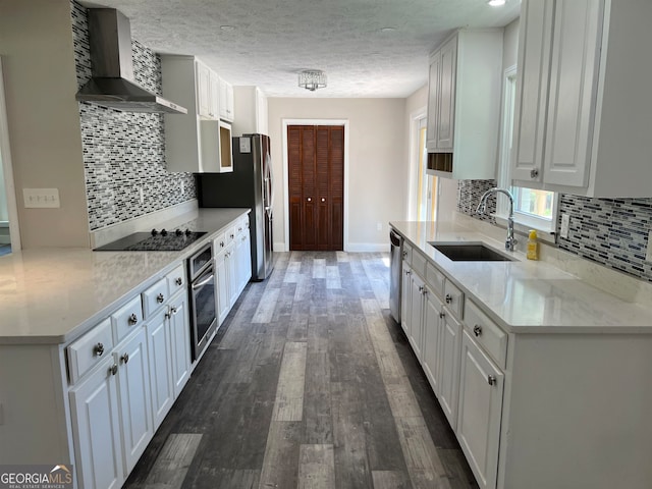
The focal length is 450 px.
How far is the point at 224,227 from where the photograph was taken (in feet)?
12.9

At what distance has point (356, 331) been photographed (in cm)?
391

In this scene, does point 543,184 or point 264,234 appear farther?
point 264,234

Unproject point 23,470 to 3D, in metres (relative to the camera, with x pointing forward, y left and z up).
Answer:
(1.58, 1.06, -0.79)

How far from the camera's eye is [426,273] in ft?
9.34

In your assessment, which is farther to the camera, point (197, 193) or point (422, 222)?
point (197, 193)

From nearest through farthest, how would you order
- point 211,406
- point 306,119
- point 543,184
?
point 543,184
point 211,406
point 306,119

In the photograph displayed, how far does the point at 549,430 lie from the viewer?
167 cm

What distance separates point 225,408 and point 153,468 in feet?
1.93

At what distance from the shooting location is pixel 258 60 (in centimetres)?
426

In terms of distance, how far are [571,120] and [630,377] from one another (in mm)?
999

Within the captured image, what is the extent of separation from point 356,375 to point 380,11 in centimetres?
240

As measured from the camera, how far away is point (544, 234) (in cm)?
261

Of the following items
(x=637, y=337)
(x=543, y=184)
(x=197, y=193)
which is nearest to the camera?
(x=637, y=337)

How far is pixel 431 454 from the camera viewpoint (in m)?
2.26

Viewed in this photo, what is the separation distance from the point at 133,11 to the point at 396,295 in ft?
9.36

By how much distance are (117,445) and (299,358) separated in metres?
1.66

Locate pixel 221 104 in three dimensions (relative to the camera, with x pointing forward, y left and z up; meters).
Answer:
(5.14, 1.19, 1.60)

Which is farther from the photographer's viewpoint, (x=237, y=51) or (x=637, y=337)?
(x=237, y=51)

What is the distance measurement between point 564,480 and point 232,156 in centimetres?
449

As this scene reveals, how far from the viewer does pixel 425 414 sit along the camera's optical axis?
8.61 feet

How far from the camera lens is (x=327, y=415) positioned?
8.61 ft

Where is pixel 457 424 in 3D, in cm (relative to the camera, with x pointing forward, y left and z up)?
(220, -65, -88)
